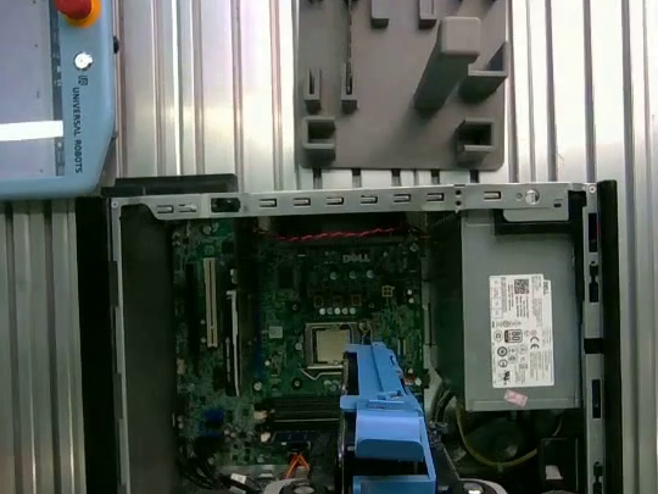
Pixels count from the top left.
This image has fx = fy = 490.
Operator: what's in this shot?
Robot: An opened Dell desktop PC with its green motherboard and power supply exposed, on a ribbed metal surface with a grey fixture and a Universal Robots pendant beside it.
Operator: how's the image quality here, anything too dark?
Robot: It's a bit soft and the inside of the case is fairly dark, but the main parts are readable.
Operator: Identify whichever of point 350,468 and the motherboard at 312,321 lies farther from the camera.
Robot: the motherboard at 312,321
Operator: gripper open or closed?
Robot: Can't tell for sure from this view, the fingertips aren't clearly visible.
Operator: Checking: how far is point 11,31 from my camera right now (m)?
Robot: 0.474 meters
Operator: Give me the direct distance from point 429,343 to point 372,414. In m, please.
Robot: 0.354 meters
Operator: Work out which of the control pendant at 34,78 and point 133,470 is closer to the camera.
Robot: point 133,470
